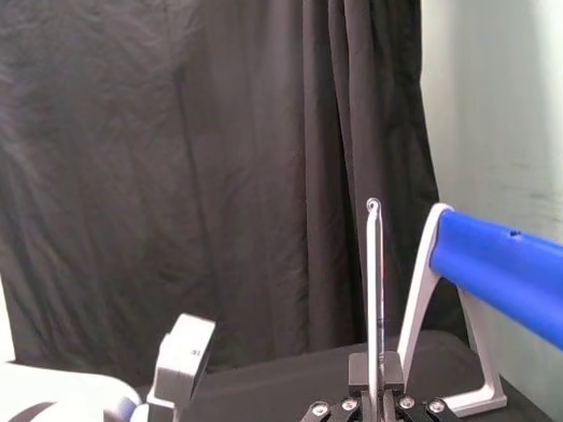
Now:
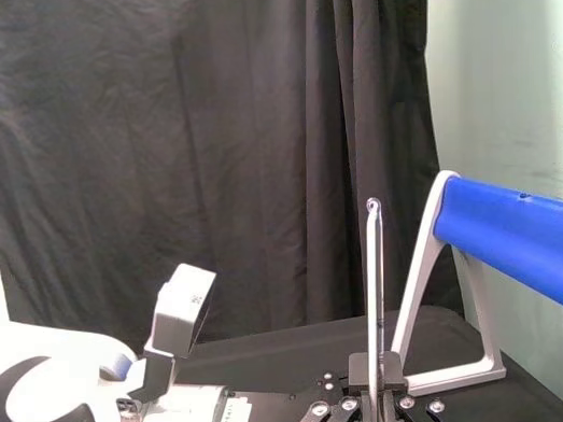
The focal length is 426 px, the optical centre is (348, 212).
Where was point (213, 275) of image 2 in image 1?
[213, 324]
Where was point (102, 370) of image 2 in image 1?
[106, 414]
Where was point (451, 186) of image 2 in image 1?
[445, 221]
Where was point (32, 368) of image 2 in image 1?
[37, 415]
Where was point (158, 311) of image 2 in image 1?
[160, 365]
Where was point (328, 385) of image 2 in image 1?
out of view
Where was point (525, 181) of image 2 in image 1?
[523, 203]
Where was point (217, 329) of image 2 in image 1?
[222, 353]
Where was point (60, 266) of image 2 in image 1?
[65, 294]
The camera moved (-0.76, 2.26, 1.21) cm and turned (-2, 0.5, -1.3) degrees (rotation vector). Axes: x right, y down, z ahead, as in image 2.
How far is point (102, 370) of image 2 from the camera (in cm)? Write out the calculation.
Match in image 1: (106, 414)
Lens distortion: small
Without the rotation = (106, 414) rotated by (2, -0.5, 1.3) degrees = (101, 392)
Parallax in y = 392 - 370 = 22 px
Pixels from centre = 392 - 212 = 180 px
Depth = (focal length * move down - pixels from centre * move ahead) / parallax = (426 * 2.26 - 180 * 1.21) / 22 = (962.76 - 217.8) / 22 = 744.96 / 22 = 33.9 cm
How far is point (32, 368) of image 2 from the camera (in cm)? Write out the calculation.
Match in image 1: (37, 415)
Lens distortion: small
Without the rotation = (37, 415) rotated by (2, -0.5, 1.3) degrees = (32, 391)
Parallax in y = 391 - 368 = 23 px
Pixels from centre = 391 - 212 = 179 px
Depth = (focal length * move down - pixels from centre * move ahead) / parallax = (426 * 2.26 - 179 * 1.21) / 23 = (962.76 - 216.59) / 23 = 746.17 / 23 = 32.4 cm
